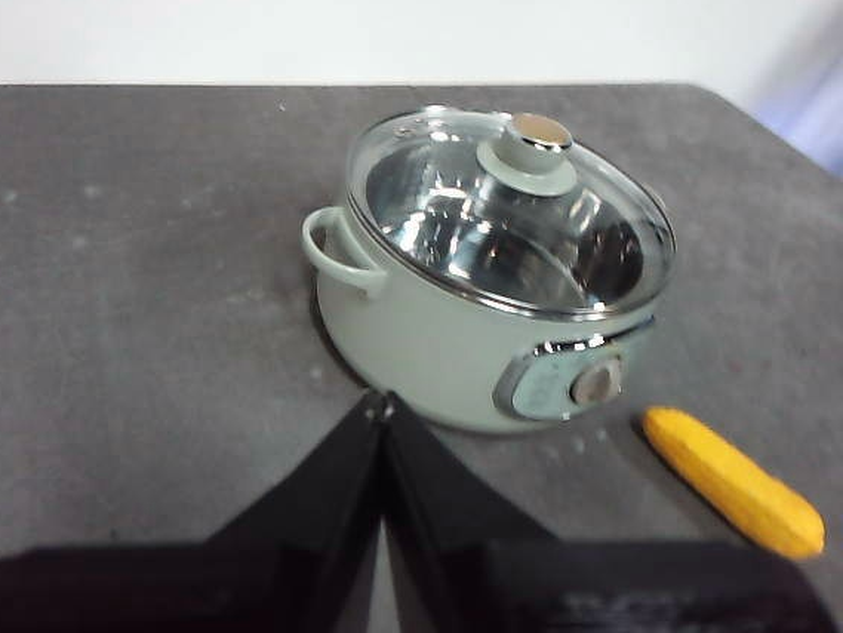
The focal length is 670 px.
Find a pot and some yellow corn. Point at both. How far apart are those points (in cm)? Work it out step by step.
Pot: at (489, 303), depth: about 38.7 cm
Yellow corn: at (748, 495), depth: about 45.0 cm
Gap across the image: about 22.4 cm
Depth gap = 45.0 - 38.7 = 6.3 cm
Distance = sqrt(gap across the image^2 + depth gap^2) = sqrt(22.4^2 + 6.3^2) = 23.3 cm
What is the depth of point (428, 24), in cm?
85.5
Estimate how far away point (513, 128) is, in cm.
43.5
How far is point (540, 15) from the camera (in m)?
0.912
